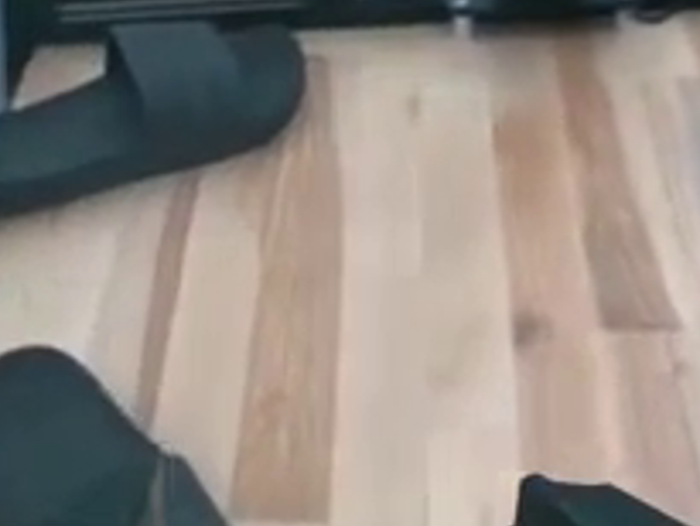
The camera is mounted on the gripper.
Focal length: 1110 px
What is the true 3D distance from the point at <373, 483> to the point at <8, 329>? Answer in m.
0.225 m.

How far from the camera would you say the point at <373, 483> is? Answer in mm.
515 mm.

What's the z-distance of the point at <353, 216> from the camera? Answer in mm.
651 mm.

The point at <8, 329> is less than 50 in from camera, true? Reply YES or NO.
YES.

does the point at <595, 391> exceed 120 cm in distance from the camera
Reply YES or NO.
NO.

